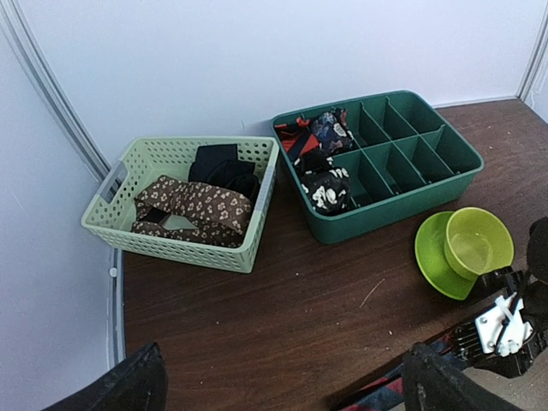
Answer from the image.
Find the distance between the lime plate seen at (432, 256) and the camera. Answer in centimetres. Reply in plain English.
I'd say 38.3 cm.
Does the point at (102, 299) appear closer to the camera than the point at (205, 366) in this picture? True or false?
False
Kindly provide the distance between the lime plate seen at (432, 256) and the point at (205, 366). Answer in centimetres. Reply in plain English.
They're about 35.4 cm apart.
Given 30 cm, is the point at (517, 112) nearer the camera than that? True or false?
False
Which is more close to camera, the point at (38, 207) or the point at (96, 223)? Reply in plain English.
The point at (38, 207) is closer.
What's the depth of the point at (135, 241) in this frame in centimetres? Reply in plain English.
About 39.1 cm.
